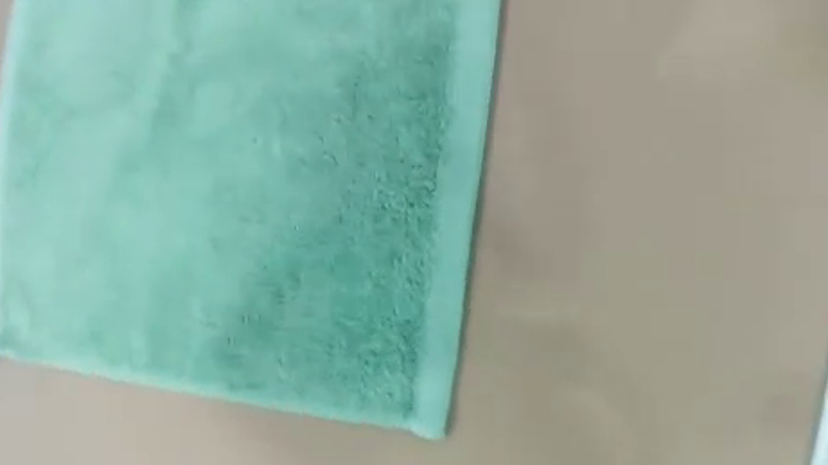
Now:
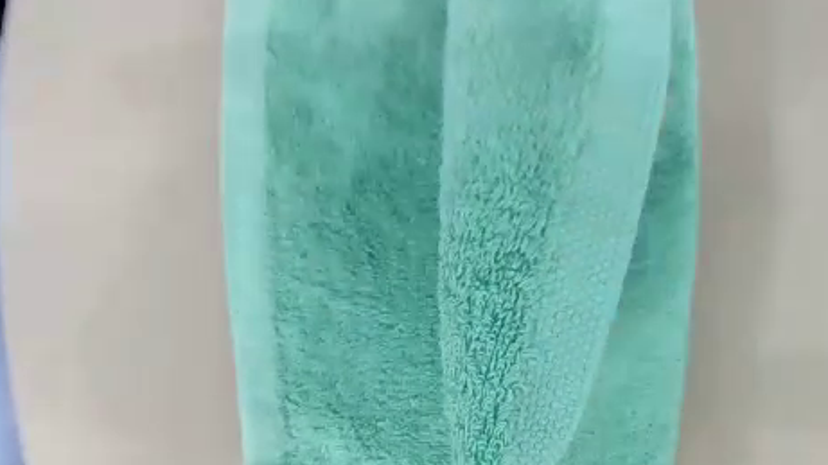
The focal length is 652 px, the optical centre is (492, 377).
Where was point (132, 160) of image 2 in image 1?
out of view
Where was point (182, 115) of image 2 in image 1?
[11, 135]
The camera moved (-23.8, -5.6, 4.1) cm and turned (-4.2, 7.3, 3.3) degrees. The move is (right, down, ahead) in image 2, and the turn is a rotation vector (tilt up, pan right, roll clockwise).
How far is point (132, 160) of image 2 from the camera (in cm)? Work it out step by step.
In image 1: out of view, so can't triangulate
Depth ≈ 23.3 cm
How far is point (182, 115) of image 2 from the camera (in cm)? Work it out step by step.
In image 1: (11, 135)
Lens distortion: too large to triangulate
Depth ≈ 22.7 cm
